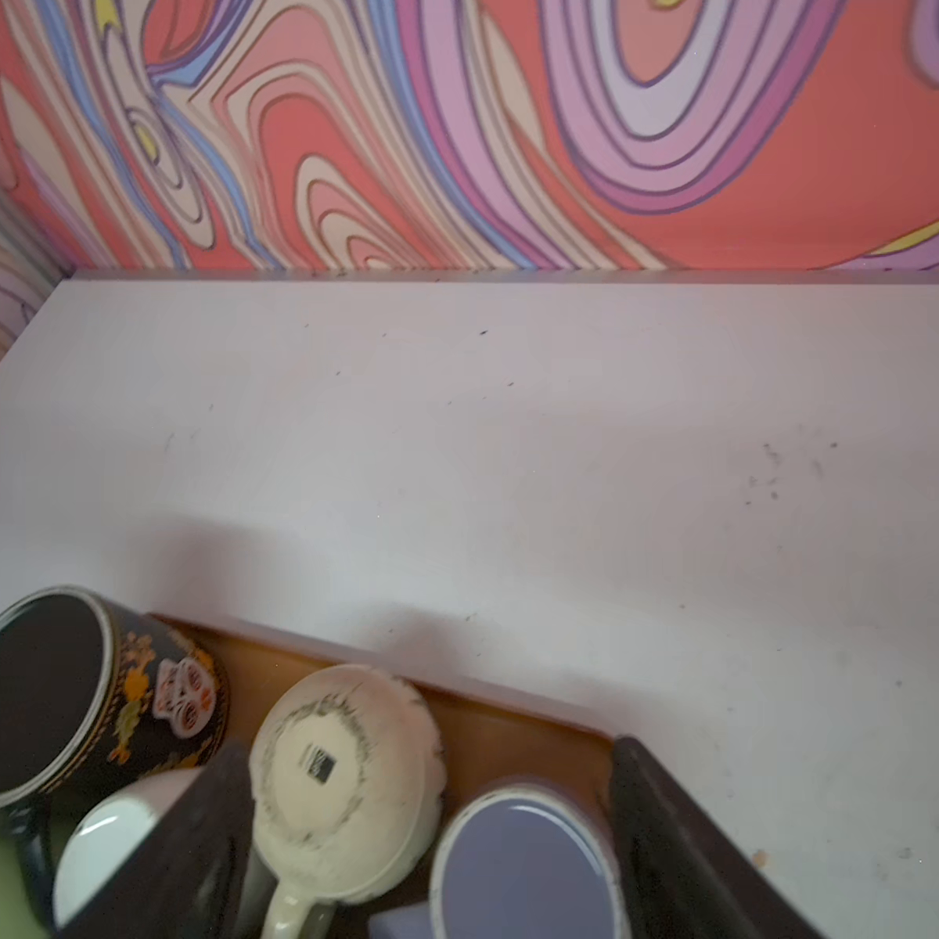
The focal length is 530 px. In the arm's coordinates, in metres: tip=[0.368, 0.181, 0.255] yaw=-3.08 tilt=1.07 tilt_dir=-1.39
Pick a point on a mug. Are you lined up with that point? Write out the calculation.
Mug: at (83, 702)
Spot straight below the gripper: (504, 816)
Gap right in the picture ≈ -0.209 m
Gap up in the picture ≈ 0.045 m
Picture right, in the arm's axes = (cos(yaw), sin(yaw)) = (cos(-3.08), sin(-3.08)) = (-0.998, -0.062)
Picture up, in the arm's axes = (-sin(yaw), cos(yaw)) = (0.062, -0.998)
Move = gap right × picture right + gap up × picture up = -0.209 × (-0.998, -0.062) + 0.045 × (0.062, -0.998) = (0.211, -0.032) m
New position = tip + move = (0.368, 0.181) + (0.211, -0.032) = (0.579, 0.149) m
Distance to move = √(0.211² + (-0.032)²) = 0.213 m
Lined up (within 0.02 m)? 0.213 ≥ 0.02, so no
